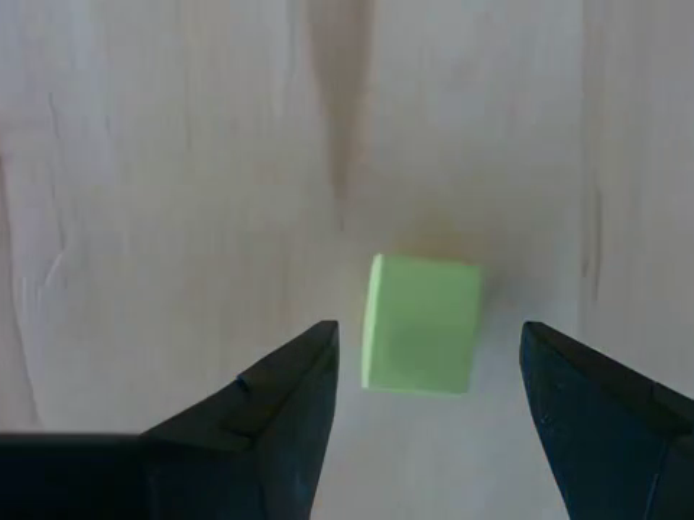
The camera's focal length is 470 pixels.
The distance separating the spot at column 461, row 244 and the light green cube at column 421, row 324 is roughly 2.8 cm.
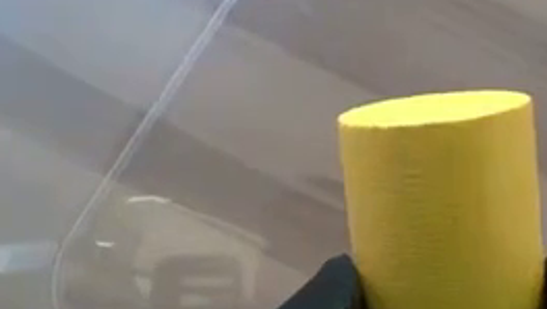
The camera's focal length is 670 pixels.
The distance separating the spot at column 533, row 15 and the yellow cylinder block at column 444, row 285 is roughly 8.9 cm.
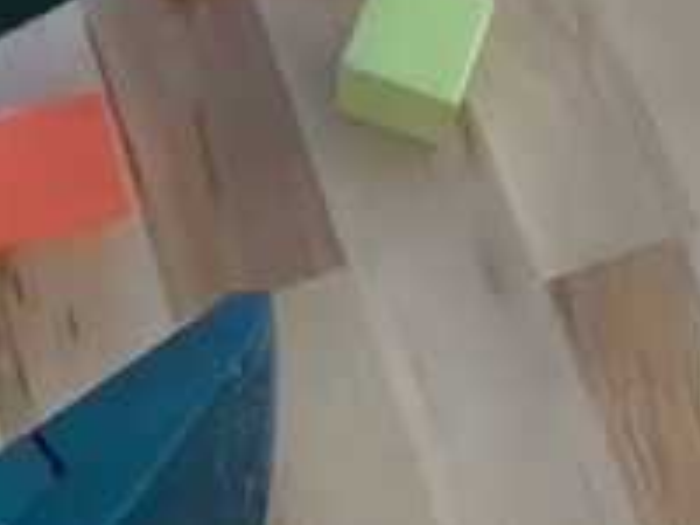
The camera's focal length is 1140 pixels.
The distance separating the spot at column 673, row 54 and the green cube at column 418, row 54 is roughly 8.0 cm.
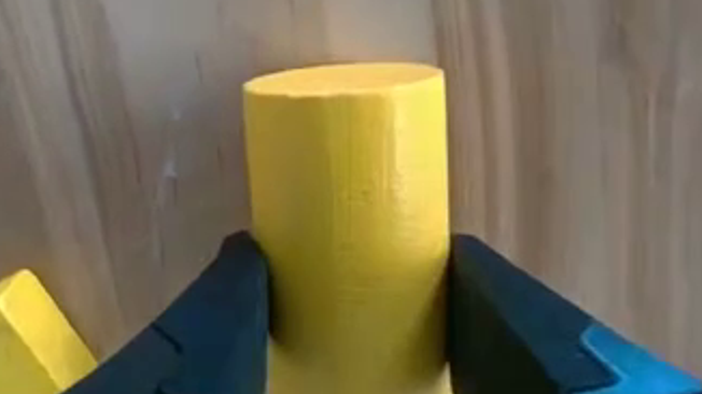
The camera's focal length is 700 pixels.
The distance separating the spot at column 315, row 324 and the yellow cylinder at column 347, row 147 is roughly 2.5 cm.
